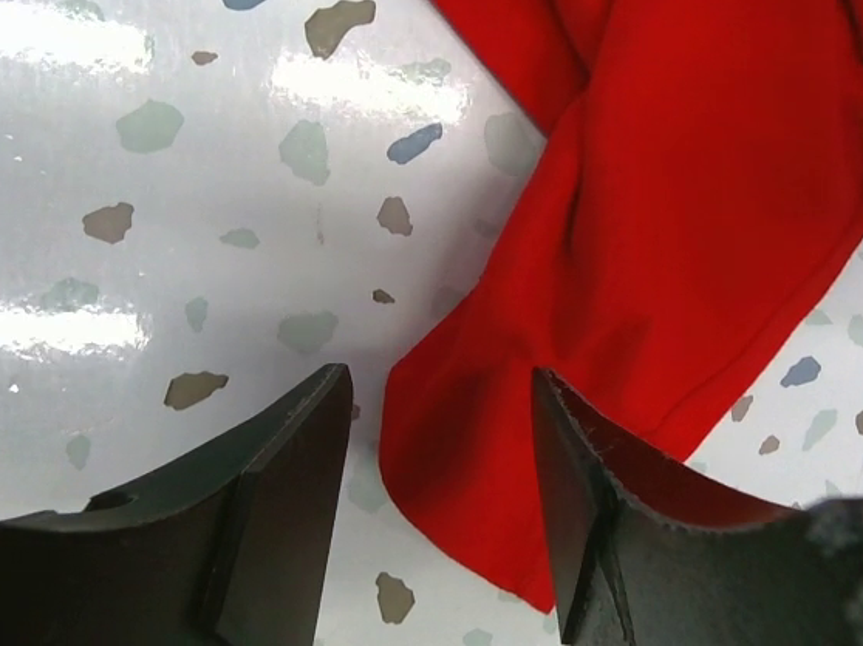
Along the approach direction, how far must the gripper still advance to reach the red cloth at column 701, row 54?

5.9 cm

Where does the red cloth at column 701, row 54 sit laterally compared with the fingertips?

6.5 cm right

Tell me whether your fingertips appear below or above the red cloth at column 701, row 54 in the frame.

below

